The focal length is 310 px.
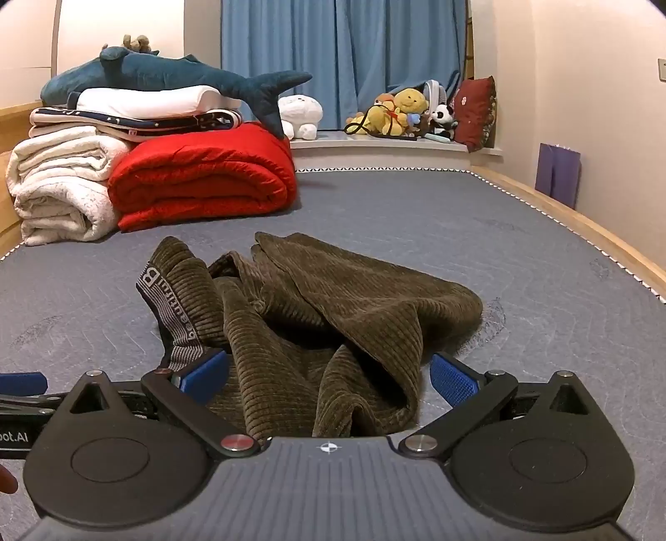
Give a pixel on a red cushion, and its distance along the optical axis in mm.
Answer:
(475, 112), 1216 mm

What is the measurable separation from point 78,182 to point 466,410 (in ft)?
3.710

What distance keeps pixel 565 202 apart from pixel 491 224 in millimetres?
647

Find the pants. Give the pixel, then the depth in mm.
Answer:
(333, 316), 368 mm

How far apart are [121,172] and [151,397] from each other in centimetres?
92.7

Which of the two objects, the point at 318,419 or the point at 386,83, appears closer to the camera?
the point at 318,419

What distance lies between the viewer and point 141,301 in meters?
0.500

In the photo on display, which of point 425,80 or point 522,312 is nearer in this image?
point 522,312

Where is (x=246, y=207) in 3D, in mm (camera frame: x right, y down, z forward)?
(-247, -216, 842)

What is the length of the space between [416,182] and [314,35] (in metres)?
1.310

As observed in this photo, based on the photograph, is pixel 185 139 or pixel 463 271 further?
pixel 185 139

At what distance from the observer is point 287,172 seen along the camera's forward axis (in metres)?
0.834

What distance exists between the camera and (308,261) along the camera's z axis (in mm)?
540

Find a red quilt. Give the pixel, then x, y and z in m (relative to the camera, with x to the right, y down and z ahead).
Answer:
[200,183], at (-0.371, -0.278, 0.782)

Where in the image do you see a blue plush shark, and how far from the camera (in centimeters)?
[167, 75], 77.9 centimeters

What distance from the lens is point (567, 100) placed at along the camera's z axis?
93.9cm

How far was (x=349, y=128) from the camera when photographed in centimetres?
155.0

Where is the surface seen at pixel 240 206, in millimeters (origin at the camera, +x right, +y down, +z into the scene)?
(-263, -219, 840)

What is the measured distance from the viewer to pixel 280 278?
0.440 meters

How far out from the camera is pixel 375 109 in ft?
4.655

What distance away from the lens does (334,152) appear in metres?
1.315
